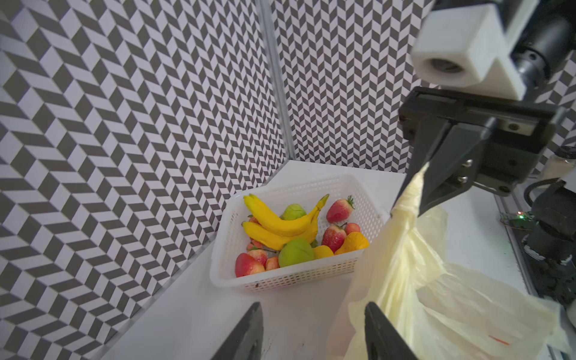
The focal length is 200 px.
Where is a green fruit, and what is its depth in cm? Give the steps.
Location: (297, 253)
Edge pixels: (278, 255), (311, 247)
Apparent size = √((311 − 278)² + (255 − 247)²) = 34 px
Physical size ≈ 6.6 cm
Depth = focal length × physical size / apparent size = 200 × 6.6 / 34 = 38.8 cm
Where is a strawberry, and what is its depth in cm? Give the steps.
Location: (340, 210)
Edge pixels: (326, 214), (353, 206)
Apparent size = √((353 − 326)² + (214 − 206)²) = 28 px
Physical size ≈ 7.2 cm
Depth = focal length × physical size / apparent size = 200 × 7.2 / 28 = 51.4 cm
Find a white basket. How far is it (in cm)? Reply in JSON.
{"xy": [304, 194], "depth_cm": 56.0}
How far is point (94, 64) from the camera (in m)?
0.336
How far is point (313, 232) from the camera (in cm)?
45.7
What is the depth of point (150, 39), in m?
0.396
